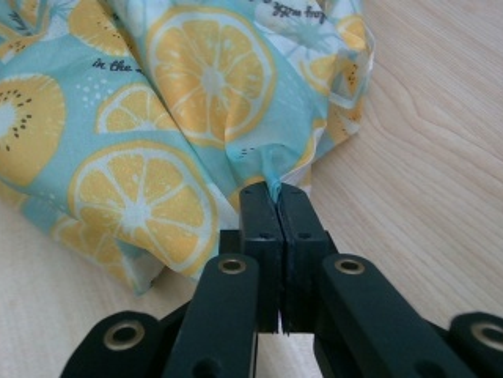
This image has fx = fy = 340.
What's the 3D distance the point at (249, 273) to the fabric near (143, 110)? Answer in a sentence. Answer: The estimated distance from the fabric near (143, 110) to the point at (249, 273) is 0.082 m.
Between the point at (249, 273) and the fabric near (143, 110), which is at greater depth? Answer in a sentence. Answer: Out of the point at (249, 273) and the fabric near (143, 110), the one further from the camera is the fabric near (143, 110).
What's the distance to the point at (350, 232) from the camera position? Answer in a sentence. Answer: The estimated depth of the point at (350, 232) from the camera is 0.166 m.
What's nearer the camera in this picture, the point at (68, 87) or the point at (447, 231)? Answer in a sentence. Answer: Of the point at (68, 87) and the point at (447, 231), the one in front from the camera's view is the point at (68, 87).
